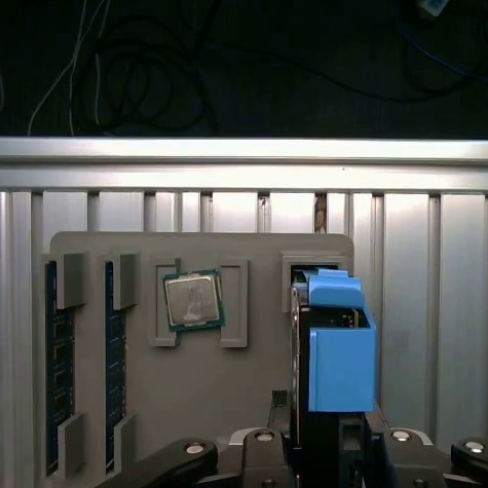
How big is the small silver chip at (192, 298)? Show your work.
Real span ≈ 3.5 cm
Edge pixels: (190, 273), (195, 326)
Apparent span = √((195 − 190)² + (326 − 273)²) = 53 px
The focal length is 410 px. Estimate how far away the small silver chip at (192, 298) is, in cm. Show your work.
Depth = focal length × real span / apparent span = 410 × 3.5 / 53 = 27.1 cm
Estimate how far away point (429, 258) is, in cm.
28.8
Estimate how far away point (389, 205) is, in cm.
28.5
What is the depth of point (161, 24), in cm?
110.5
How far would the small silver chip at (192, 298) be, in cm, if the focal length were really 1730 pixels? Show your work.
Depth = focal length × real span / apparent span = 1730 × 3.5 / 53 = 114.2 cm
